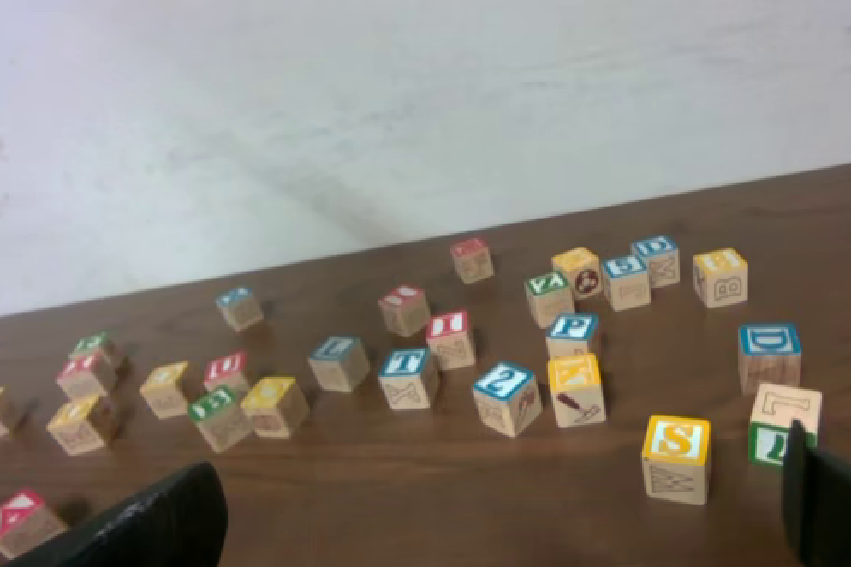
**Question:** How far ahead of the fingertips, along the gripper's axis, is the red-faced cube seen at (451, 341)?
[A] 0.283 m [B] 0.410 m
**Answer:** A

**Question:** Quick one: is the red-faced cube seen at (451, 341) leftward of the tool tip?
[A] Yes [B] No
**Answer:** A

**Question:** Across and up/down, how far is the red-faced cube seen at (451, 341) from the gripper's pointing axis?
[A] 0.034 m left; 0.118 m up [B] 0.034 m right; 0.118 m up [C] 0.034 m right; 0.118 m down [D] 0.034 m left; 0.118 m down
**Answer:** D

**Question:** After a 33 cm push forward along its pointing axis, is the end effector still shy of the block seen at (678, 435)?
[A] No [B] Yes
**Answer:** A

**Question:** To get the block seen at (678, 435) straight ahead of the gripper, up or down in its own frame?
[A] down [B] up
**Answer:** A

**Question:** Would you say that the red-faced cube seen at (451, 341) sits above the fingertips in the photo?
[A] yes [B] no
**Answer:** A

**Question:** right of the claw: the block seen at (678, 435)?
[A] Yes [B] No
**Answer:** A

